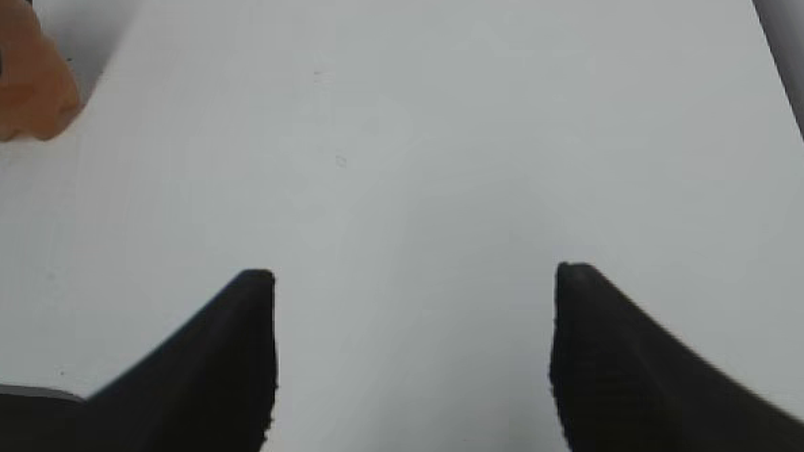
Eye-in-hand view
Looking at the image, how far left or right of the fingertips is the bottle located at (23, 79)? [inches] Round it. left: 9 in
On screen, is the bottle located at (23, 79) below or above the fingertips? above
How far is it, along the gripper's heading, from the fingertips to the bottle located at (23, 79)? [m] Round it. 0.28 m
